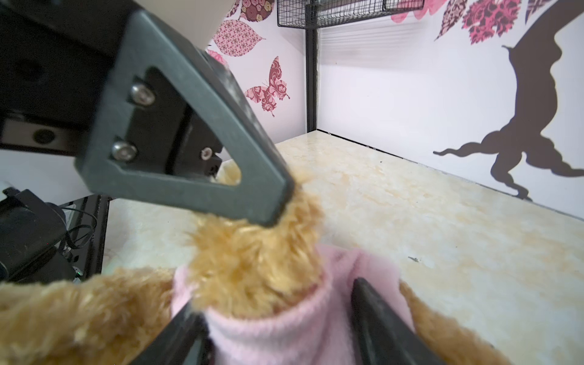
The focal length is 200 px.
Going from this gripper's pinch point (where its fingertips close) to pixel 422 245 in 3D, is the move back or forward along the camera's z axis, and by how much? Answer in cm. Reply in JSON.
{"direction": "forward", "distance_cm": 24.0}

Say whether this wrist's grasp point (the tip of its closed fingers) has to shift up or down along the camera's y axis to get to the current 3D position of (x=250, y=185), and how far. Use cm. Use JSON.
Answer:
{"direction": "up", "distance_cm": 4.7}

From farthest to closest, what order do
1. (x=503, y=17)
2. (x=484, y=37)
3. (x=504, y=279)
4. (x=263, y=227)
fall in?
(x=484, y=37) → (x=503, y=17) → (x=504, y=279) → (x=263, y=227)

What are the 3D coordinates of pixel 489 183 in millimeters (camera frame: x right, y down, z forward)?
(475, 23, 470)

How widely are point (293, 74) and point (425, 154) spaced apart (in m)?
0.51

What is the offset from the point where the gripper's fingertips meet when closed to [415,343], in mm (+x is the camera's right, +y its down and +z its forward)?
(39, -5, -36)

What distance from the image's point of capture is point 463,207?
0.40 m

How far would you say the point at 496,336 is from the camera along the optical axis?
227 millimetres

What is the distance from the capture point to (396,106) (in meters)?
0.60

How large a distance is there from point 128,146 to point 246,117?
0.152 feet

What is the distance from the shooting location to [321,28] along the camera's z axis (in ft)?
2.42

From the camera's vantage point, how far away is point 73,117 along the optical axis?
7.7cm

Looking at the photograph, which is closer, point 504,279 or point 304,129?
point 504,279

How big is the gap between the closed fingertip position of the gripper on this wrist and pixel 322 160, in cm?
53.8

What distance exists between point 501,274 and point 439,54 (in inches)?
17.79

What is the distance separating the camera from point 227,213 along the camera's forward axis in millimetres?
64

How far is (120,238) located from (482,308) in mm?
580

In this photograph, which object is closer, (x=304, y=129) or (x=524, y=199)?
(x=524, y=199)

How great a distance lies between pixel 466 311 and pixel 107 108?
381mm

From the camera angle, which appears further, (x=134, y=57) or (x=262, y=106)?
(x=262, y=106)

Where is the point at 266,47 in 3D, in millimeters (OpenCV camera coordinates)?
(-56, -390, 680)

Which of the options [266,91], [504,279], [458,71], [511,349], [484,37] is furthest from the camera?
[266,91]

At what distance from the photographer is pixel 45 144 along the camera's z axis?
0.256ft

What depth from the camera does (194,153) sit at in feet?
0.33

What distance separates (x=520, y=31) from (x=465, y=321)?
49.6 cm

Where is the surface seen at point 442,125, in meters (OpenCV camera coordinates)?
(0.407, -0.113, 0.523)

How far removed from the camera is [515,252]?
12.19 inches
